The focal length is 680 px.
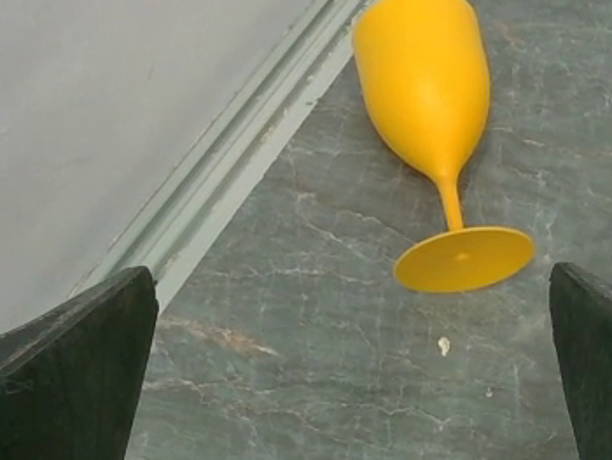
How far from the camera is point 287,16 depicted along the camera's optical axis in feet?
1.808

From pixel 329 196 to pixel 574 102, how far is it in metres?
0.186

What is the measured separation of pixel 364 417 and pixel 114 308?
0.841 feet

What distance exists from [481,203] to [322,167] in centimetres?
10.4

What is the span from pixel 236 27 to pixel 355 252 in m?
0.198

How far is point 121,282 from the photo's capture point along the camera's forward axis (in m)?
0.134

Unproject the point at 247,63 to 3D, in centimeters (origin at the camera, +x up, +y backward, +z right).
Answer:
(12.9, -53.0, -4.5)

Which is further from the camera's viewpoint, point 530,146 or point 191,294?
point 530,146

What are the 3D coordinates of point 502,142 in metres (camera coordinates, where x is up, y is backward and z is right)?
(0.058, -0.443, 0.131)

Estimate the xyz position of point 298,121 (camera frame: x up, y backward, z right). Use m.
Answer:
(0.074, -0.464, -0.005)

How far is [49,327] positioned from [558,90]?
429 millimetres

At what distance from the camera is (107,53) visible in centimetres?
38.3

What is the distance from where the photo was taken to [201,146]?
50.5cm

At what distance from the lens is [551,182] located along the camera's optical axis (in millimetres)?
426

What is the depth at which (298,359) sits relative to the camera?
378 mm

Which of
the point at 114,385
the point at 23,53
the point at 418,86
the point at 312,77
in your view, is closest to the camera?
the point at 114,385

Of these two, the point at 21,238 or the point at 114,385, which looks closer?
the point at 114,385

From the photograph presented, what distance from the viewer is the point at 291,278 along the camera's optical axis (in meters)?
0.402

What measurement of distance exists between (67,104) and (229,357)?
163mm

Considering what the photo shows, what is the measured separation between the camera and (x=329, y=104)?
1.529ft

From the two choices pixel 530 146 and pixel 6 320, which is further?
pixel 530 146

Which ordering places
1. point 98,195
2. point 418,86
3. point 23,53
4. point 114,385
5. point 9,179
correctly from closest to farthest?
point 114,385
point 23,53
point 9,179
point 418,86
point 98,195

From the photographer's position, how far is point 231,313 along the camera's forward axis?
393mm
